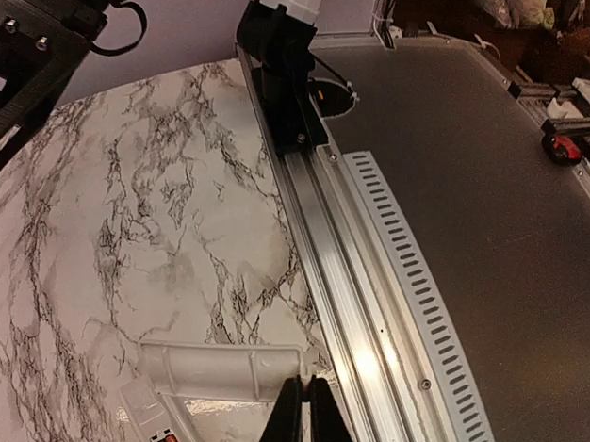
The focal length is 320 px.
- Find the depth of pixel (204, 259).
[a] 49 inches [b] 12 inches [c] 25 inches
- b
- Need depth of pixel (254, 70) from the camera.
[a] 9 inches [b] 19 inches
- b
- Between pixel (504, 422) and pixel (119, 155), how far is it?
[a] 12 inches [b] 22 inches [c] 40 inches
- b
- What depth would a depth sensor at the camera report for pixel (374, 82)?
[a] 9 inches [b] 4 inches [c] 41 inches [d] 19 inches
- d
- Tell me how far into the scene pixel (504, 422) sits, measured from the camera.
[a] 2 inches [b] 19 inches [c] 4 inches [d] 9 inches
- d
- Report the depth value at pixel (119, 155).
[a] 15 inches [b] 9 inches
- a
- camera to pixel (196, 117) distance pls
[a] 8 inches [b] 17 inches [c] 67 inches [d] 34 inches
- b
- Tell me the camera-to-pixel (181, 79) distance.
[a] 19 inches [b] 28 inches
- a
